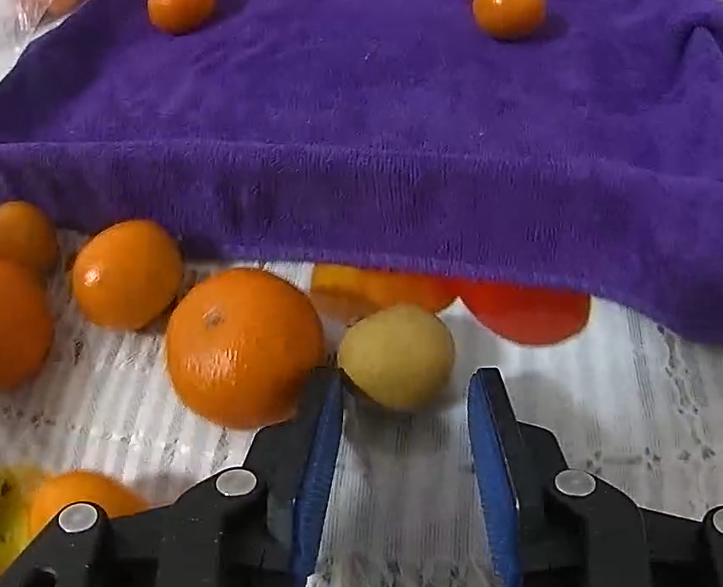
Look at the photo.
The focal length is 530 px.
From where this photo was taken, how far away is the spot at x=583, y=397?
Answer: 126 mm.
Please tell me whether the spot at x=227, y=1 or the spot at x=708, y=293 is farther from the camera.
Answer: The spot at x=227, y=1.
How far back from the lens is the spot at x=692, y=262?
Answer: 114 mm.
